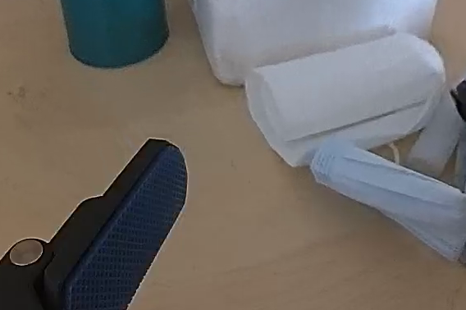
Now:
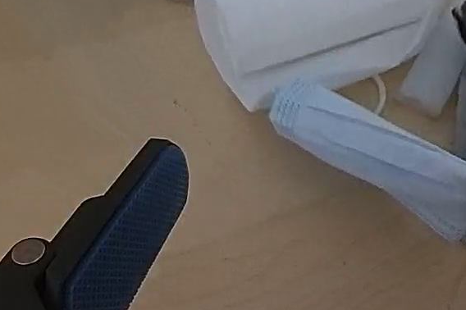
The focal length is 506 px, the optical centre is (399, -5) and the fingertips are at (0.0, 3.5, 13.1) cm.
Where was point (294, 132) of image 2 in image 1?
[330, 177]
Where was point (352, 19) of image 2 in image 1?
[372, 99]
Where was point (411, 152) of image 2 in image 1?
[417, 183]
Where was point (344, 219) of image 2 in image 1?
[366, 246]
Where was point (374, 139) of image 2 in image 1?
[390, 178]
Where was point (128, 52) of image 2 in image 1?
[189, 124]
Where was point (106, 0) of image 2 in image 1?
[166, 83]
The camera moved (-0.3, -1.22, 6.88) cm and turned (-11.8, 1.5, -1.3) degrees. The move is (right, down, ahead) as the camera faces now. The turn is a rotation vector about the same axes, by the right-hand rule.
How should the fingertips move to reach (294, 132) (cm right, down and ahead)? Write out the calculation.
Match in image 1: (330, 177)
Lens distortion: too large to triangulate
Depth ≈ 18.0 cm
Right of the camera ≈ -3.9 cm
Down from the camera ≈ 5.1 cm
From the fingertips = (right, down, depth) - fingertips = (-3.9, 5.1, 18.0) - (0.0, 3.5, 13.1) = (-3.9, 1.6, 4.9) cm
Between the fingers? no
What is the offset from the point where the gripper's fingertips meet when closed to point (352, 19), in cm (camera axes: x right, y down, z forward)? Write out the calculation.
Match in image 1: (372, 99)
Lens distortion: small
Without the rotation = (372, 99) rotated by (11.8, -1.5, 1.3) degrees = (358, -7)
Parallax in y = -7 - 19 = -26 px
Pixels from centre = -7 - (-5) = -2 px
Depth = (focal length × move down - pixels from centre × move ahead) / parallax = (506 × (-1.22) - (-2) × 6.88) / (-26) = (-617.32 - (-13.76)) / (-26) = -603.56 / (-26) = 23.2 cm
Right of the camera = (x - centre x) × depth / focal length = (352 - 399) × 23.2 / 506 = -2.2 cm
Down from the camera = (y - centre y) × depth / focal length = (19 - (-5)) × 23.2 / 506 = 1.1 cm
From the fingertips = (right, down, depth) - fingertips = (-2.2, 1.1, 23.2) - (0.0, 3.5, 13.1) = (-2.2, -2.4, 10.1) cm
Between the fingers? no
